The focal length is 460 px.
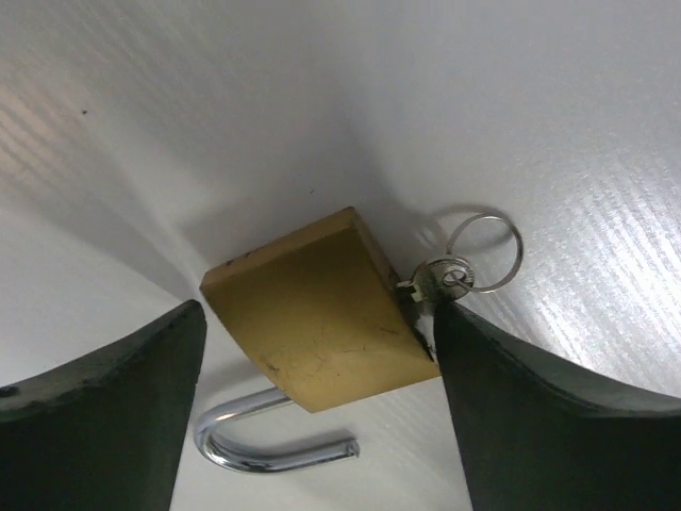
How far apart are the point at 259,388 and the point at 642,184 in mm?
147

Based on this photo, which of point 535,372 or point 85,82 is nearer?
point 535,372

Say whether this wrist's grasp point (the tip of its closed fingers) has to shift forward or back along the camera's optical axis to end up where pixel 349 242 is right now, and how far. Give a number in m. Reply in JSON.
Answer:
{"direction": "back", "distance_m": 0.024}

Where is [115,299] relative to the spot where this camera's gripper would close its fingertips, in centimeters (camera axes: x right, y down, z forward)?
(-7.1, -0.3, 0.6)

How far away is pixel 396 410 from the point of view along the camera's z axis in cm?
18.8

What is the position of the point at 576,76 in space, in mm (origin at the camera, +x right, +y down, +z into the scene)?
(58, -44, 115)

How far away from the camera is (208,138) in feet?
0.404

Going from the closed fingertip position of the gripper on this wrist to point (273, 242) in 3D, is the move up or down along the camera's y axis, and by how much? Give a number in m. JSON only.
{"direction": "up", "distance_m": 0.022}

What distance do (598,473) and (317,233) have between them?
0.086m

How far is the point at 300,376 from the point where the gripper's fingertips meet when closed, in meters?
0.023

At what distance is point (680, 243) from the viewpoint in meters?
0.142

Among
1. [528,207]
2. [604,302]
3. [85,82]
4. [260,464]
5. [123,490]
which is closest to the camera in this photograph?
[123,490]

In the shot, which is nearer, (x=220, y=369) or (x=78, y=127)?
(x=78, y=127)

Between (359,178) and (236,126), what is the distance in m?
0.036

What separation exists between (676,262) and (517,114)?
0.246 ft

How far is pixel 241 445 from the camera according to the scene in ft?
0.666

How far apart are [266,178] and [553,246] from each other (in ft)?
0.293

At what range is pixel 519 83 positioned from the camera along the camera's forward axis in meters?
0.116

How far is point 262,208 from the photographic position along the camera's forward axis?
135 millimetres

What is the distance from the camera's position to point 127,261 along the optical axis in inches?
5.76

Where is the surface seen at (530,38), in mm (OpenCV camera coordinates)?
(45, -51, 110)

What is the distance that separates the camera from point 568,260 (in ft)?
0.478

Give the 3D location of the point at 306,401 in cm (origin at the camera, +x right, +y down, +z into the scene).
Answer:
(-1.2, 5.1, 15.8)

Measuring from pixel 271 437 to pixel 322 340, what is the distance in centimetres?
8.2

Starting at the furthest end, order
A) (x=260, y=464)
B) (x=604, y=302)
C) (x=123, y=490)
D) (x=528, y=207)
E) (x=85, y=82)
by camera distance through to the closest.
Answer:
(x=260, y=464)
(x=604, y=302)
(x=528, y=207)
(x=85, y=82)
(x=123, y=490)

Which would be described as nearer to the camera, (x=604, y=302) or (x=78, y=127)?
(x=78, y=127)

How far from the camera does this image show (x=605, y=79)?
4.53 inches
